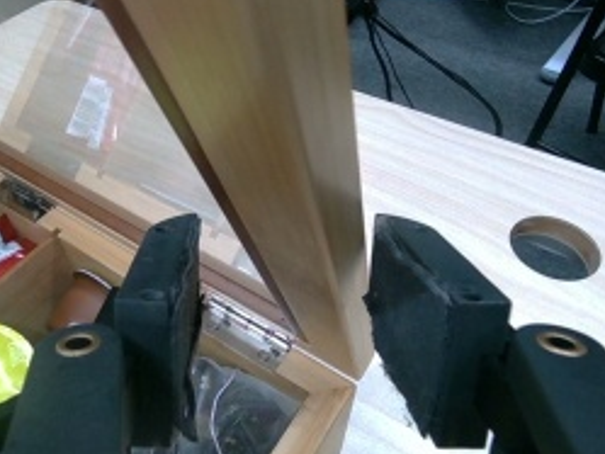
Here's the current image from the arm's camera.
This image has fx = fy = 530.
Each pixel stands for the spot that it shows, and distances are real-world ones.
**Question:** Measure how far pixel (526,401) and pixel (3,297) are from each other.
**Answer:** 22.0 cm

**Question:** what is the distance from camera to pixel (3,297) minus the distance to pixel (506,336)
**Answer:** 14.4 cm

**Question:** Pixel (1,229) is how far from the camera?
**Answer:** 25.1 cm

**Question:** For pixel (494,190) and pixel (13,290), which is farther from the camera?
**Answer:** Pixel (494,190)

**Question:** Which sits in front relative to the camera, pixel (526,401) or pixel (8,307)?
**Answer:** Pixel (526,401)

**Question:** what is distance between pixel (506,336) and pixel (8,307)
**Answer:** 21.8 cm

